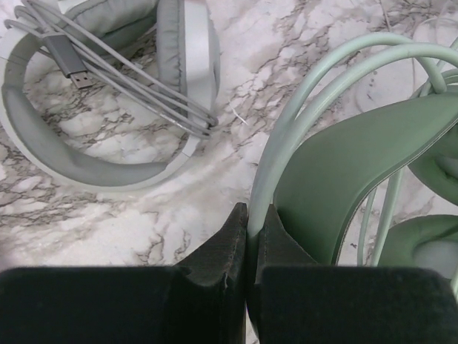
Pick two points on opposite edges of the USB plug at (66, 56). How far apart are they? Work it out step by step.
Real span ≈ 4.8 cm
Edge pixels: (51, 33), (86, 87)
Apparent span = √((86 − 51)² + (87 − 33)²) = 64 px
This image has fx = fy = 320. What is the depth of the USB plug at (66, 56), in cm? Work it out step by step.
Distance from the camera = focal length × real span / apparent span = 320 × 4.8 / 64 = 24.0 cm
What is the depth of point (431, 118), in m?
0.14
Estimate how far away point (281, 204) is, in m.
0.14
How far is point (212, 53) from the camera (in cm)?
27.9
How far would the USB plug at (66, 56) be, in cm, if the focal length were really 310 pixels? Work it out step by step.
Distance from the camera = focal length × real span / apparent span = 310 × 4.8 / 64 = 23.2 cm
